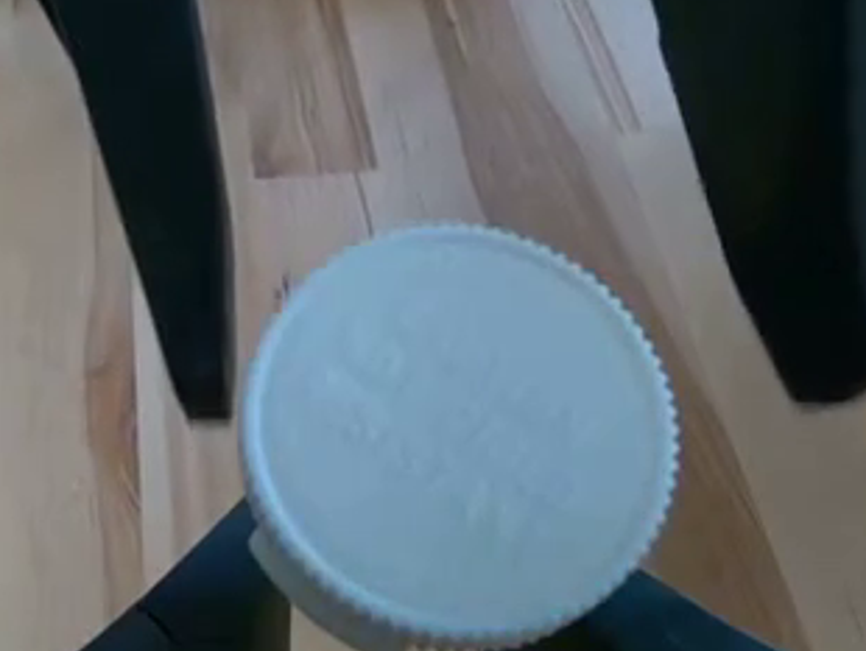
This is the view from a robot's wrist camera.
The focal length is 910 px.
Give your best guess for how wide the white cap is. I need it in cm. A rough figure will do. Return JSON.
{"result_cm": 3}
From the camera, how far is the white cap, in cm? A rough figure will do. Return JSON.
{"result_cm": 6}
